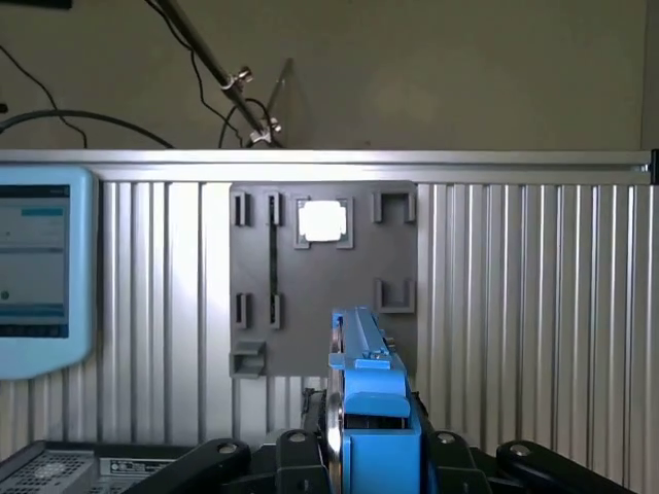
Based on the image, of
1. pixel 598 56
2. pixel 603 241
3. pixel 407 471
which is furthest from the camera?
pixel 598 56

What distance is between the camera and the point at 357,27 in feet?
4.262

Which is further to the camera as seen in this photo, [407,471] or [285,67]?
[285,67]

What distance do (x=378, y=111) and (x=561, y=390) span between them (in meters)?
1.044

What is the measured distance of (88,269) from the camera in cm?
42.6

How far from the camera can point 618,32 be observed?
1284 mm

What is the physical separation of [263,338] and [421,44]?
1.199 meters

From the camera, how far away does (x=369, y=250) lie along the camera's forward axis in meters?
0.446

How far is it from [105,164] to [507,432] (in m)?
0.551

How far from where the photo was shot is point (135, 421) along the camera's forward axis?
1.510 ft

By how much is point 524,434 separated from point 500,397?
4.8 cm

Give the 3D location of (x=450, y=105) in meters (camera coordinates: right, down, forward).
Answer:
(0.390, -0.469, 1.292)

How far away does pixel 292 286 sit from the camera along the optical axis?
448 mm

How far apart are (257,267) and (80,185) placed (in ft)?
0.667

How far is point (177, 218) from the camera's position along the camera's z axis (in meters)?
0.459

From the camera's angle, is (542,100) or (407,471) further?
(542,100)

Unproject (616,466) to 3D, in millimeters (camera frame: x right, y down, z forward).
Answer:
(323, 241, 450)

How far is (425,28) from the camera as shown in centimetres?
129.7

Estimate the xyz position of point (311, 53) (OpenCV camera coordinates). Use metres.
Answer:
(-0.056, -0.642, 1.300)

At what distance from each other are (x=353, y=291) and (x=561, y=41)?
4.337ft

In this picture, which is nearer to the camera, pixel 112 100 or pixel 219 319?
pixel 219 319

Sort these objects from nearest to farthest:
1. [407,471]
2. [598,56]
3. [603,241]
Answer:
[407,471], [603,241], [598,56]

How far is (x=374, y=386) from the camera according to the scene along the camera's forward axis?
4.15 inches
